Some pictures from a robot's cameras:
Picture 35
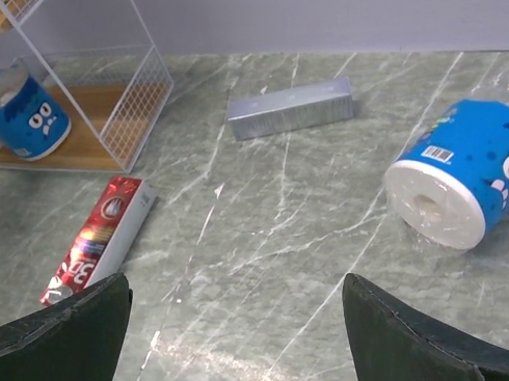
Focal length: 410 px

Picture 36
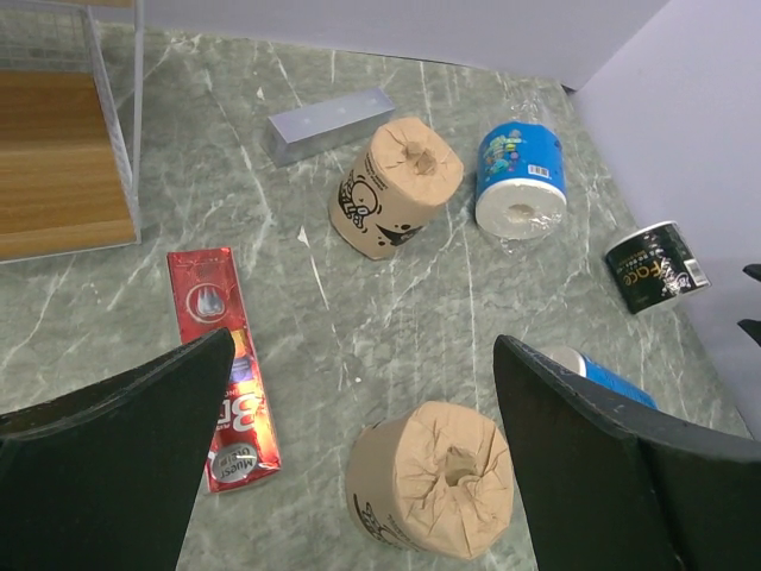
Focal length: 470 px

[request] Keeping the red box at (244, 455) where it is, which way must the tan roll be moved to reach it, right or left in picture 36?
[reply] left
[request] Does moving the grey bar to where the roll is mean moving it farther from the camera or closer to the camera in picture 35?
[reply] closer
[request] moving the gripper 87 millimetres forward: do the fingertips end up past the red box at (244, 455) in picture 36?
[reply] yes
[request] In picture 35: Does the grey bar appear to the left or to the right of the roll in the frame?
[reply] left
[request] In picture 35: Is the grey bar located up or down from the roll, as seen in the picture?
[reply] up
